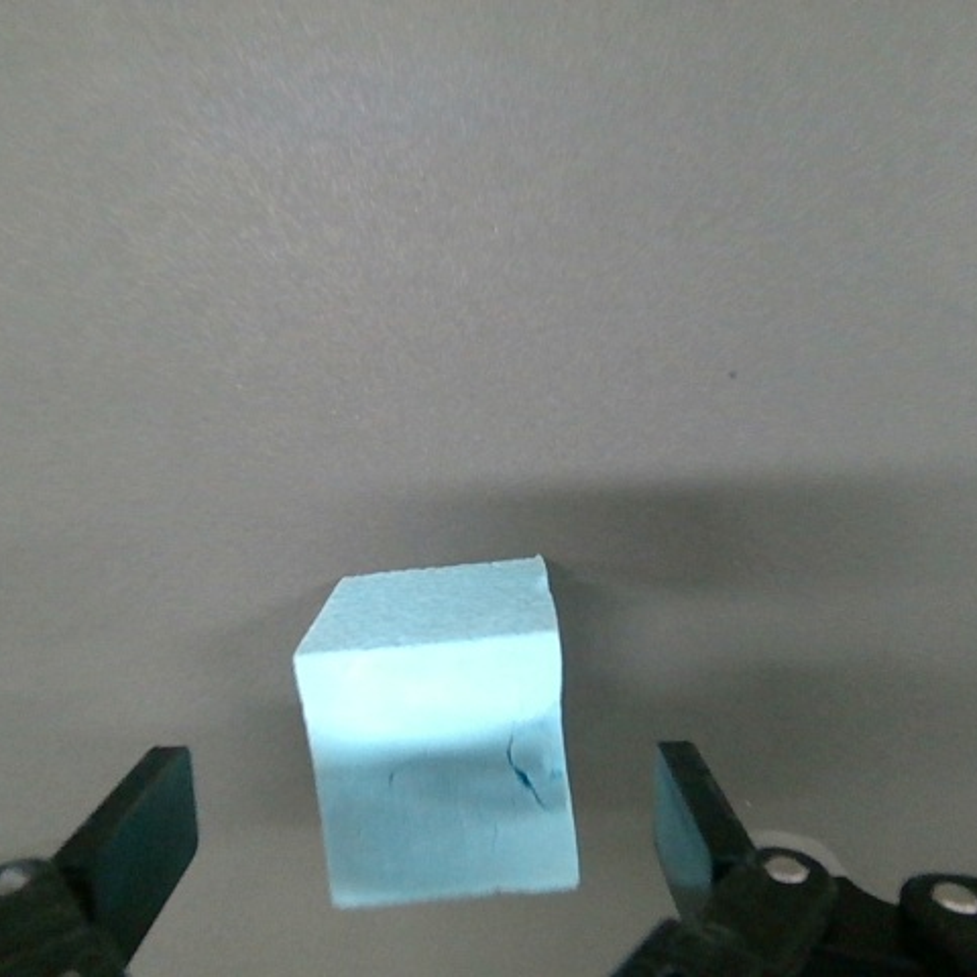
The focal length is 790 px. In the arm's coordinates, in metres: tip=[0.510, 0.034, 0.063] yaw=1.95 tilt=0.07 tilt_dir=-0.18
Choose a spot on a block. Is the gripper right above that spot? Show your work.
Block: at (426, 670)
Where the gripper would land: (428, 788)
Offset right in the picture ~ 0.001 m
Offset up in the picture ~ 0.026 m
Picture right, in the arm's axes = (cos(yaw), sin(yaw)) = (cos(1.95), sin(1.95)) = (-0.370, 0.929)
Picture up, in the arm's axes = (-sin(yaw), cos(yaw)) = (-0.929, -0.370)
Move = offset right * picture right + offset up * picture up = 0.001 * (-0.370, 0.929) + 0.026 * (-0.929, -0.370) = (-0.025, -0.009) m
New position = tip + move = (0.510, 0.034) + (-0.025, -0.009) = (0.485, 0.025) m
Length of the move = sqrt((-0.025)**2 + (-0.009)**2) = 0.027 m
Lined up (within 0.02 m)? 0.027 >= 0.02, so no
